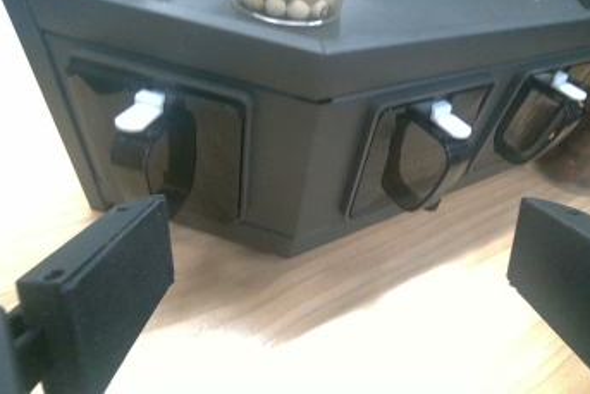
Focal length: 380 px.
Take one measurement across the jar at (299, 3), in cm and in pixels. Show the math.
Actual size ≈ 5.3 cm
Endpoints: (233, 3), (341, 3)
Size in the image = 341 - 233 = 108 px
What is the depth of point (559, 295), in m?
0.082
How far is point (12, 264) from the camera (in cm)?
19.5
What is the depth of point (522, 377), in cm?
18.3
